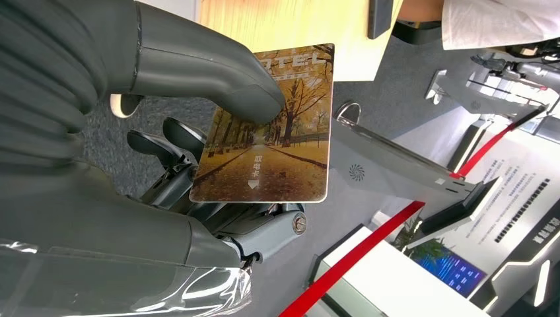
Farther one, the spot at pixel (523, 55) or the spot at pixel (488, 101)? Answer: My answer is the spot at pixel (488, 101).
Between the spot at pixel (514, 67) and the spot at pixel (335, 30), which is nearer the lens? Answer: Should be the spot at pixel (335, 30).
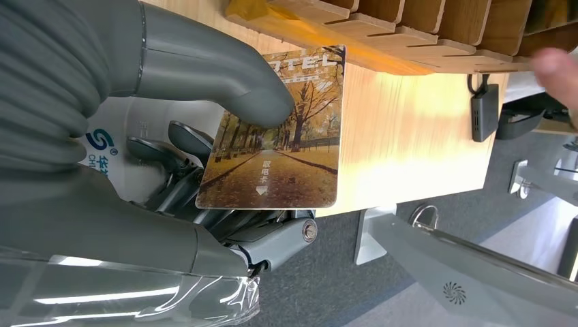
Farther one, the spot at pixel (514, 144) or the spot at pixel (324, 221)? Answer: My answer is the spot at pixel (514, 144).
